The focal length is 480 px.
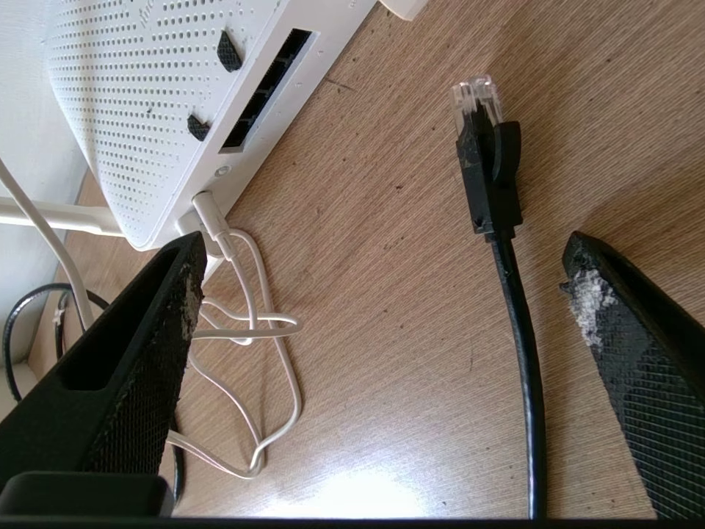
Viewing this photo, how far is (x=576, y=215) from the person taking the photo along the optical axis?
0.394 ft

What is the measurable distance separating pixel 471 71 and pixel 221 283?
0.15 meters

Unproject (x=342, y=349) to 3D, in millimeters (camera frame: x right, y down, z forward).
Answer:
(-5, 33, 186)

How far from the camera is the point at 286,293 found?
20.0 cm

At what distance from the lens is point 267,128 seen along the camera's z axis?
0.17 meters

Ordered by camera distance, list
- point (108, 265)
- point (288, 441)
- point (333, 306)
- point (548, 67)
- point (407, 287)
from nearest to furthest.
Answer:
point (548, 67) < point (407, 287) < point (333, 306) < point (288, 441) < point (108, 265)

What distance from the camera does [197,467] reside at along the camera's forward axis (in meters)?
0.31

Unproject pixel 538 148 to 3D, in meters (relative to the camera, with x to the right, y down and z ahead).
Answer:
(0.046, -0.029, 0.122)

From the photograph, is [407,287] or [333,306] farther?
[333,306]

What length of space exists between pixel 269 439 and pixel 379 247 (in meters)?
0.13

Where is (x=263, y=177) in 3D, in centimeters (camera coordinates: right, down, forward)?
(-3.6, -3.5, 19.0)

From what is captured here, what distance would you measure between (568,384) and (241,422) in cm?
17.8

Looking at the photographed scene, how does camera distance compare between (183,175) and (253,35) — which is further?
(183,175)

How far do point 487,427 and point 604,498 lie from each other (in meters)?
0.04

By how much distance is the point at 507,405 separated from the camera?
14.5 centimetres

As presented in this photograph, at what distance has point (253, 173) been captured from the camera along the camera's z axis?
191 mm

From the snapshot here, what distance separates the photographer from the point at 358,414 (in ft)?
0.62

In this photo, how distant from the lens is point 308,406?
0.21m

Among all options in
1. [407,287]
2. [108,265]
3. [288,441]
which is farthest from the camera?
[108,265]

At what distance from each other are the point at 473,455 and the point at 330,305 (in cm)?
7.3

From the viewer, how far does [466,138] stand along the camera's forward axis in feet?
0.40

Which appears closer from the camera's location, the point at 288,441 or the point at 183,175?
the point at 183,175

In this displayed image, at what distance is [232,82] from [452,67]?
63 millimetres
